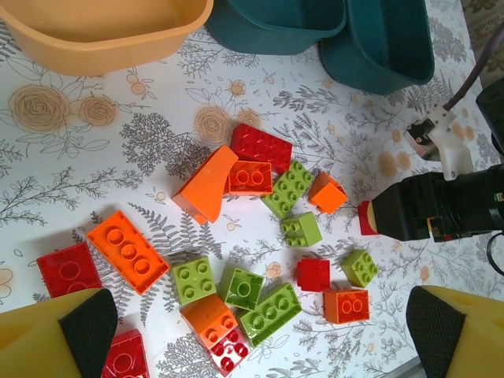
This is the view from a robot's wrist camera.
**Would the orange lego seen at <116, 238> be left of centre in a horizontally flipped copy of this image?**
no

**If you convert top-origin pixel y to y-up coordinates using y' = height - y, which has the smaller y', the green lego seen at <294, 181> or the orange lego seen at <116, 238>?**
the orange lego

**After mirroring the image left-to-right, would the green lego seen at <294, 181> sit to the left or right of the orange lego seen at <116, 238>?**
left

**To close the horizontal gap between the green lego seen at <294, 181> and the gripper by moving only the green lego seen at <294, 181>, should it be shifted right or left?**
left

